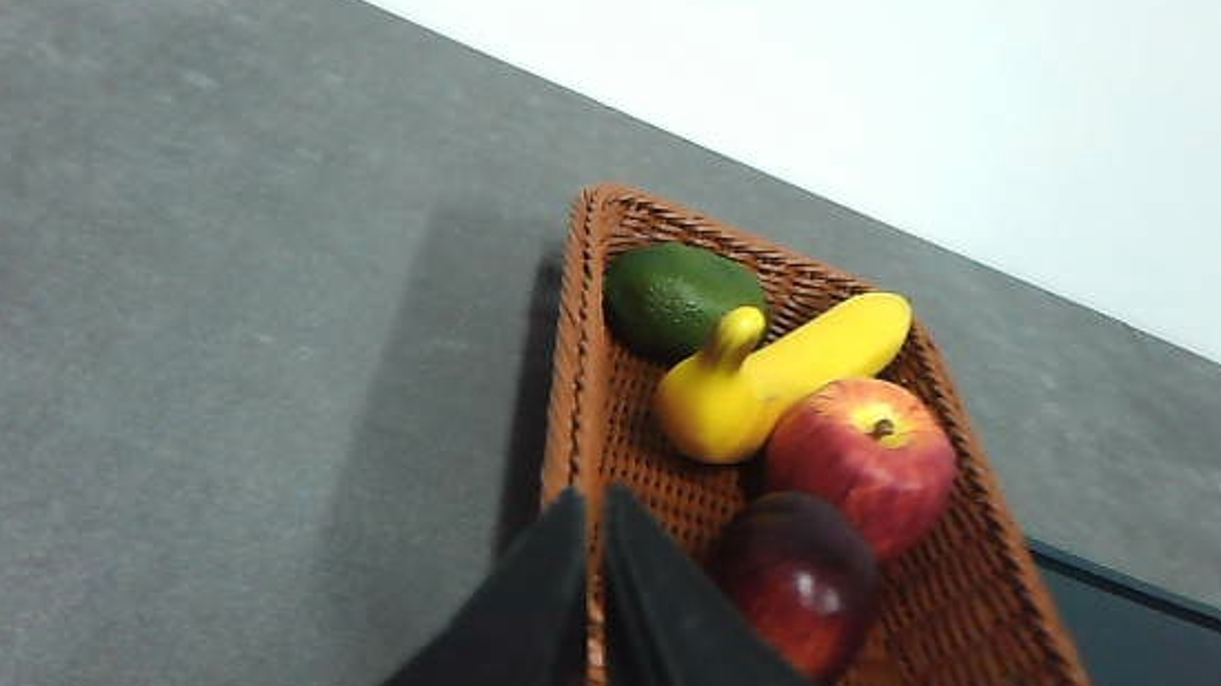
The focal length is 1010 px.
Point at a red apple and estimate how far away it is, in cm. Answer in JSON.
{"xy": [860, 462], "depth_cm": 37.7}
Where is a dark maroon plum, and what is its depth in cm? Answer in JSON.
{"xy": [800, 580], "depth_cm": 31.5}
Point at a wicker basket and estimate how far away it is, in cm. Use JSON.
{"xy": [571, 405], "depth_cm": 34.1}
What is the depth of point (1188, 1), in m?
0.719
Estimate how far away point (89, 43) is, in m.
0.525
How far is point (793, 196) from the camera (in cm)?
77.3
